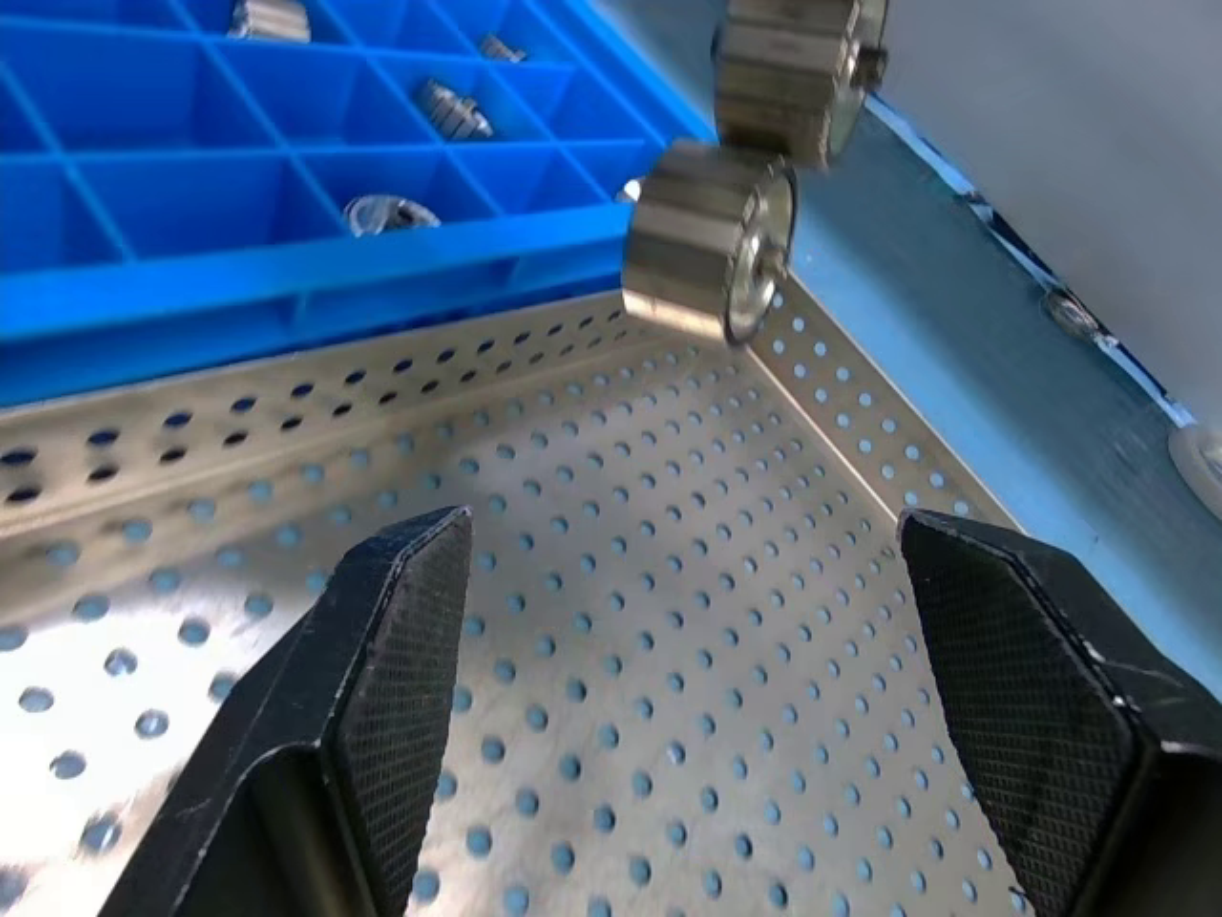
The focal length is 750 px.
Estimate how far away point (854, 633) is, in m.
0.26
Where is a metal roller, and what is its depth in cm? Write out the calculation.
Location: (707, 262)
Opposite edges: (692, 334), (726, 149)
Size in the image = sqrt((726 - 692)^2 + (334 - 149)^2) = 188 px
Physical size ≈ 3.5 cm
Depth = focal length * physical size / size in the image = 750 * 3.5 / 188 = 14.0 cm
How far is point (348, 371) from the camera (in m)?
0.20
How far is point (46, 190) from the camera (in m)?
0.17
